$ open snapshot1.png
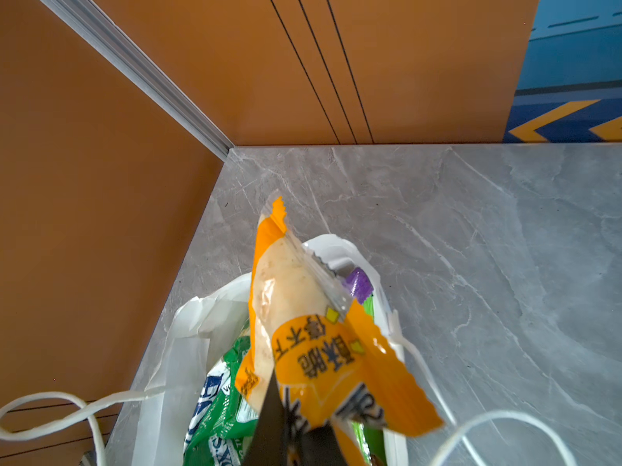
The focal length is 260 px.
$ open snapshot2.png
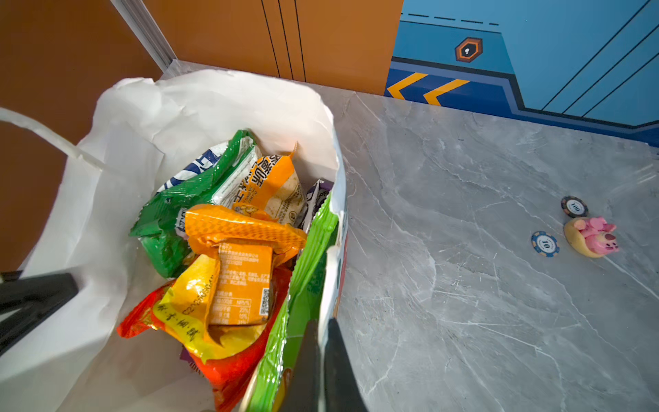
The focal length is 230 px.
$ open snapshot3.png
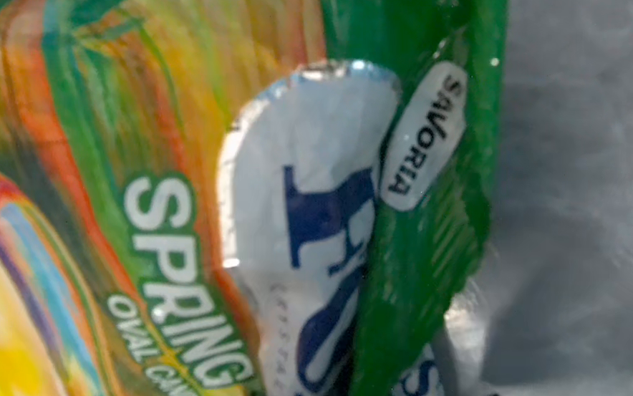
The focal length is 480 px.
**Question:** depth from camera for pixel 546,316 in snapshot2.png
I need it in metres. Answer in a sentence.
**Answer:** It's about 0.348 m away.

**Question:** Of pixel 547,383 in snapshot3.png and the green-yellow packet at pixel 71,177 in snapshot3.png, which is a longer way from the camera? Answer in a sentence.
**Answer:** I think pixel 547,383 in snapshot3.png.

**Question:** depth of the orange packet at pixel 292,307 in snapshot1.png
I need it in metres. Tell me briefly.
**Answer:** Roughly 0.084 m from the viewpoint.

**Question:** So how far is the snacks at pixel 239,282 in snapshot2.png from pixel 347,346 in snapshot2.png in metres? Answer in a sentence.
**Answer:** My estimate is 0.286 m.

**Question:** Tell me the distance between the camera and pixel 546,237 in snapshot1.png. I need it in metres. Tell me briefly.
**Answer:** Depth: 0.349 m.

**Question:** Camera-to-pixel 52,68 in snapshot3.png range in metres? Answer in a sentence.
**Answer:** Its depth is about 0.075 m.

